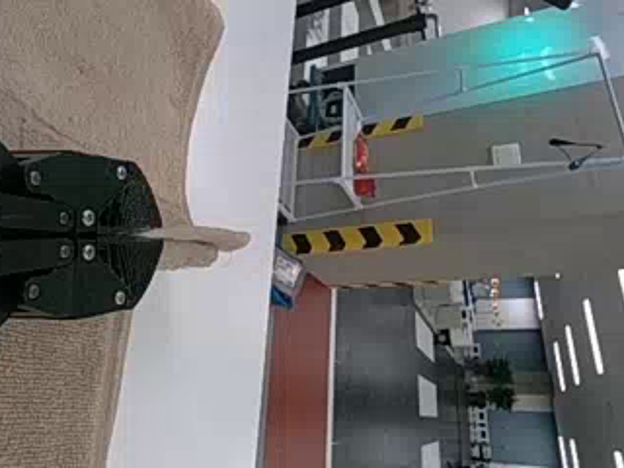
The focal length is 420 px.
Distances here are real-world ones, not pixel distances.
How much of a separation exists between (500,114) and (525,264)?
2.677 feet

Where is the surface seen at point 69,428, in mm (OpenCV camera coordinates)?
(-117, 93, 200)

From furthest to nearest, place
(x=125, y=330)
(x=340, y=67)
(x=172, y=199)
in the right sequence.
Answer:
(x=340, y=67) → (x=172, y=199) → (x=125, y=330)

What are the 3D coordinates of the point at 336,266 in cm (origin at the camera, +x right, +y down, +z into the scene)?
(14.0, 18.7, 247.3)

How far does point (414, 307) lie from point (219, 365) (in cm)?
634.7

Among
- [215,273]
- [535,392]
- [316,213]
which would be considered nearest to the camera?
[215,273]

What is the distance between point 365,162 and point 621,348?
19.178ft

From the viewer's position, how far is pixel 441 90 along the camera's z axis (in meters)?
2.276

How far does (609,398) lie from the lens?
665.9cm

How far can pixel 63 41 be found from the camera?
22.0 cm

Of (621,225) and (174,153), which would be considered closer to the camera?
(174,153)

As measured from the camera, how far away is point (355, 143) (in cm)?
207.6

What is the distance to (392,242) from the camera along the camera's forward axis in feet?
6.893

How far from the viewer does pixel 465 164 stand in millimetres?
2060

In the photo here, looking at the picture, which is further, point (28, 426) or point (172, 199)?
point (172, 199)

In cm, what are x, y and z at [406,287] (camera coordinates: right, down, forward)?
(134.2, 76.3, 606.0)

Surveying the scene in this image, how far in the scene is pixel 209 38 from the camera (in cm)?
33.2

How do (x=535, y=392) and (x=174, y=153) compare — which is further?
(x=535, y=392)

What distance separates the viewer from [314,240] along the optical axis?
224.4 centimetres

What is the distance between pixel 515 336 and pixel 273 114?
13.735 metres

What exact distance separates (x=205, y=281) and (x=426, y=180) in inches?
75.40

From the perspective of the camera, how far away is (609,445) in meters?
6.913

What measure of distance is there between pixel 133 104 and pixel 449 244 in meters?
2.008
